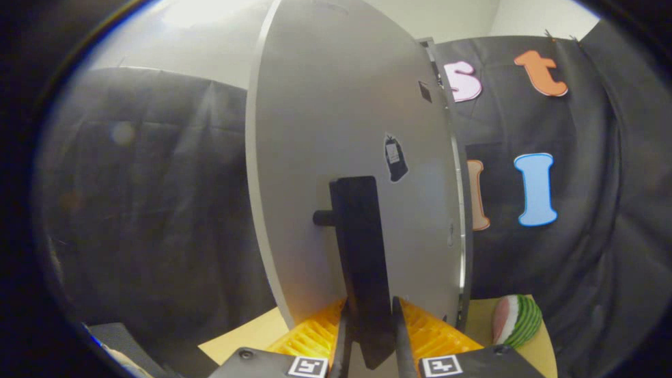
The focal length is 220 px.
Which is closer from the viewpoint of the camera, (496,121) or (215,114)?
(496,121)

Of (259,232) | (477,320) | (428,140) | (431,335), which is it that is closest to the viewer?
(431,335)

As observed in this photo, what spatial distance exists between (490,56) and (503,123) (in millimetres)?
373

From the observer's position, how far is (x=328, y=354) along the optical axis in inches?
3.00

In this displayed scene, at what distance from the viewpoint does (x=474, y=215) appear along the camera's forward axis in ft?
2.530

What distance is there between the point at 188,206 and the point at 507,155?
4.333 feet

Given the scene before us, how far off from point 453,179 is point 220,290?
1036 mm

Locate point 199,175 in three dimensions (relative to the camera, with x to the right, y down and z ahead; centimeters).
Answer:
(-63.2, -8.7, 89.4)

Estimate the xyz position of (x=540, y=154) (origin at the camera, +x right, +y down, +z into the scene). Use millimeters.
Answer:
(736, -176, 563)

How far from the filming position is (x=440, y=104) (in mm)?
360

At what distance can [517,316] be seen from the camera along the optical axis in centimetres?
37.4

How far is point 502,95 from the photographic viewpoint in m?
0.627

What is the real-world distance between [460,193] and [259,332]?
3.065ft

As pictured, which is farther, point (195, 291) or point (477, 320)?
point (195, 291)

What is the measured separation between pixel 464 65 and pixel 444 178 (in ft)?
2.638

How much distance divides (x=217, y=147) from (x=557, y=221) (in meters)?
1.531

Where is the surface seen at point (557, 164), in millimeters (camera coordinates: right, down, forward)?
(796, -139, 517)

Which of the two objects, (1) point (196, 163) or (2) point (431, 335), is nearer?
(2) point (431, 335)

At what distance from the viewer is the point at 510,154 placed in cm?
64.9

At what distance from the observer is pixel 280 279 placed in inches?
4.53

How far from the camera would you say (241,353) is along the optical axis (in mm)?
65

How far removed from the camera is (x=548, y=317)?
492 mm

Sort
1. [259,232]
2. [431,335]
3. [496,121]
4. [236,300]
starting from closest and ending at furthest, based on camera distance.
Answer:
[431,335] → [259,232] → [496,121] → [236,300]
